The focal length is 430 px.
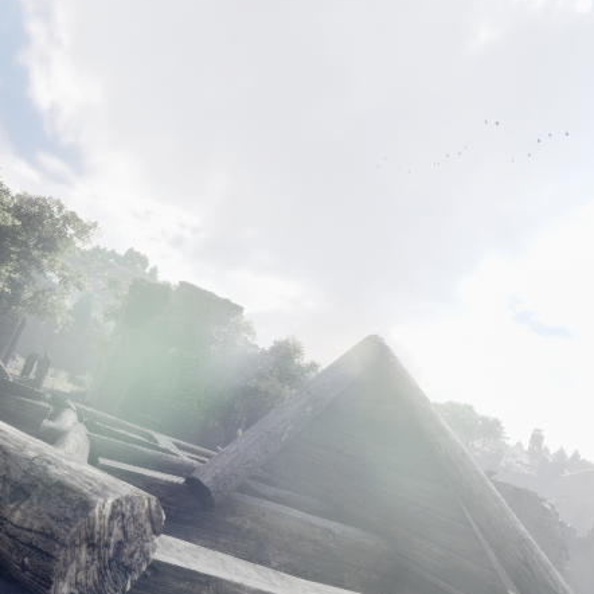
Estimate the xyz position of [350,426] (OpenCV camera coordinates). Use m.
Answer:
(1.01, 2.51, 7.90)

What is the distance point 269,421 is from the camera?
539 centimetres

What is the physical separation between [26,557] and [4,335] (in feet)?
77.6

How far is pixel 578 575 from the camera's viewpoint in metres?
30.1

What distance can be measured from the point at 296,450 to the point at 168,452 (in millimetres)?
2799

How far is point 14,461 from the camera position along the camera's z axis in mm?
1614

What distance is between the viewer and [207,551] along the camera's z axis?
2.49m

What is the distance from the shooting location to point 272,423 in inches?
212

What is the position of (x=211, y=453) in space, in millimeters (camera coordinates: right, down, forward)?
(-2171, 4069, 10594)

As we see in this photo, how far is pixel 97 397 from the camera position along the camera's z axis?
22.5 metres

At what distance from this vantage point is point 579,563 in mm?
30488

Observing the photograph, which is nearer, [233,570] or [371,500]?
[233,570]

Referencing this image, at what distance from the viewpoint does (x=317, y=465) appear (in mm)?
8185

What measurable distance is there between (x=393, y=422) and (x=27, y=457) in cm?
610

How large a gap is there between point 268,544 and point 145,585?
3.11m

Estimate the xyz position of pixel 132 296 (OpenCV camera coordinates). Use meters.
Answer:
(-10.54, 0.21, 27.88)

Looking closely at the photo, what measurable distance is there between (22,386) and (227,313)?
1937 centimetres

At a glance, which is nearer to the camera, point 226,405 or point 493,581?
point 493,581

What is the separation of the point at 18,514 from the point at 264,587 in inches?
59.2

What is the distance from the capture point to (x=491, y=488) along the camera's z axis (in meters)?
4.87

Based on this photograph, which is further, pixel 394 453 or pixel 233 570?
pixel 394 453

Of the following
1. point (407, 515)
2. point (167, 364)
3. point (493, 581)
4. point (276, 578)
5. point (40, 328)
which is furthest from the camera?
point (40, 328)

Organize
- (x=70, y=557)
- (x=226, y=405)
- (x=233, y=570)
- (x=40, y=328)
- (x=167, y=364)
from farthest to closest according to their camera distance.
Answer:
(x=40, y=328) → (x=167, y=364) → (x=226, y=405) → (x=233, y=570) → (x=70, y=557)
